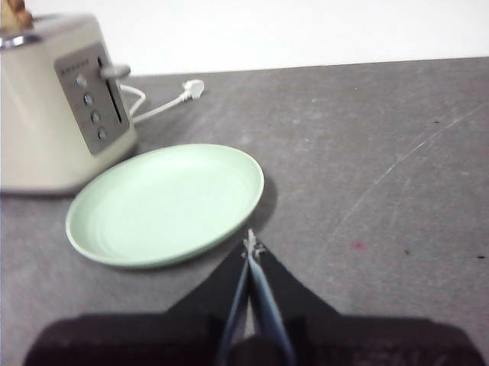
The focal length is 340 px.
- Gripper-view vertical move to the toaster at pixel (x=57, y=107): up
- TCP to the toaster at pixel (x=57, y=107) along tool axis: 0.245 meters
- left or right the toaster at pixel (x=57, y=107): left
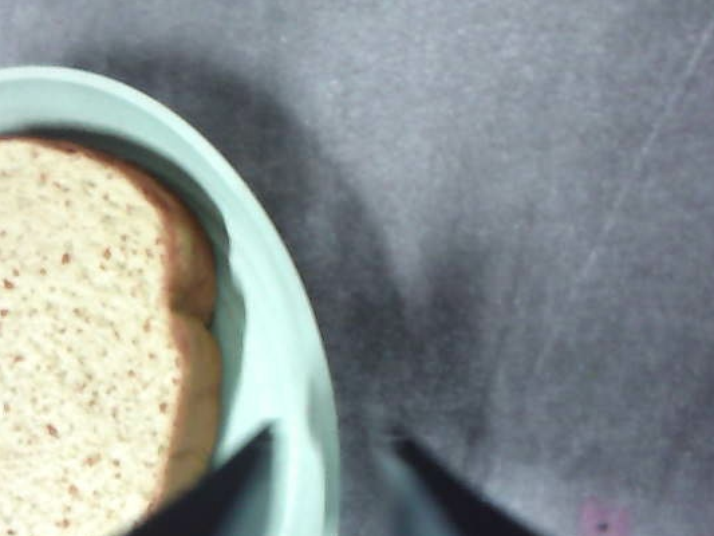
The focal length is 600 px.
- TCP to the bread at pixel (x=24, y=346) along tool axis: 0.032 meters
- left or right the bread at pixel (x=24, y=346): left
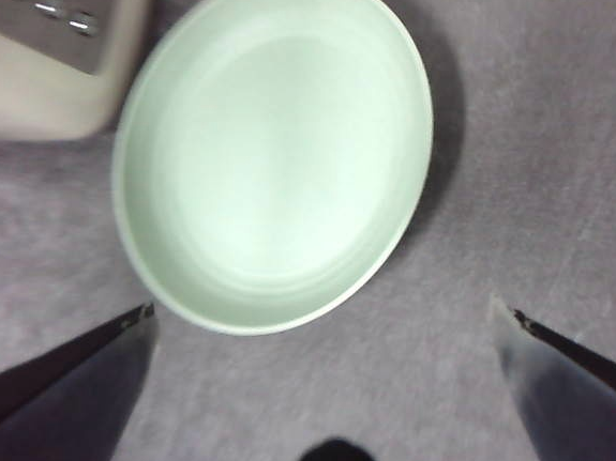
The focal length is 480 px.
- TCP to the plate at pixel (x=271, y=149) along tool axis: 0.151 meters
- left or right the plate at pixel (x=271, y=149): left
